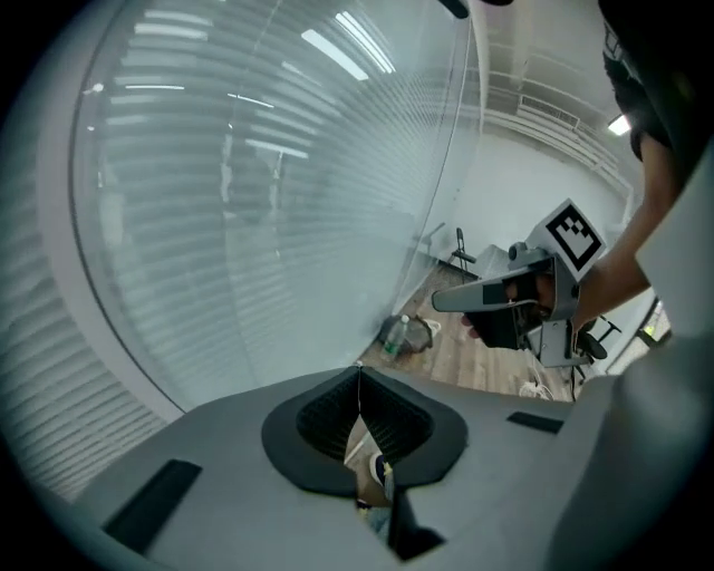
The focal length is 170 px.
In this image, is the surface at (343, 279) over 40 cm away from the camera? yes
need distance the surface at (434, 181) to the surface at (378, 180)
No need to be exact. 59 cm
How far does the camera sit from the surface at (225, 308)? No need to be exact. 22 cm
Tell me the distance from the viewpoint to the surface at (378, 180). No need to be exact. 37 cm
